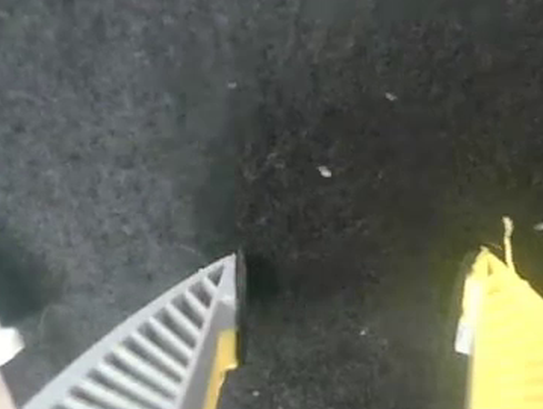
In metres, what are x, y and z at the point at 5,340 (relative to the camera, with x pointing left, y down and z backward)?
(0.045, 0.023, -0.121)

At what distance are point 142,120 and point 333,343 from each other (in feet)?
0.173

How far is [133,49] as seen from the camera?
0.109 m

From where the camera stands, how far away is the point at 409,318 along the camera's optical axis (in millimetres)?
124

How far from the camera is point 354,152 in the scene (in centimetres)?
11.3

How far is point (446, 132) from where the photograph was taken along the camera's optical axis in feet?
0.365

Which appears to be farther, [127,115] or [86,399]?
[127,115]

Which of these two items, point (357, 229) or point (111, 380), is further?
point (357, 229)

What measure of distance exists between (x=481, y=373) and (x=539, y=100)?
4.5cm

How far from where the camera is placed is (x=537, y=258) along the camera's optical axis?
119 mm

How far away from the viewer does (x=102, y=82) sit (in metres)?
0.111

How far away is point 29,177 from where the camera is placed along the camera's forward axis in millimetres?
118

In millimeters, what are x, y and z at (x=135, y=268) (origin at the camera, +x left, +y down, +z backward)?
(24, 11, -123)

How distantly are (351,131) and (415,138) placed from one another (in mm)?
11

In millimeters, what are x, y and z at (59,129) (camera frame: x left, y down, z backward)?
(34, -12, -114)

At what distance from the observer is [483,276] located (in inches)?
4.45

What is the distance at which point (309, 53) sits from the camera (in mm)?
108

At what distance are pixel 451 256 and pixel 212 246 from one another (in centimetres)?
4.2

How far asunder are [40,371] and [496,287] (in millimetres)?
84

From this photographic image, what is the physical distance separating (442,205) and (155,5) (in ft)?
0.187
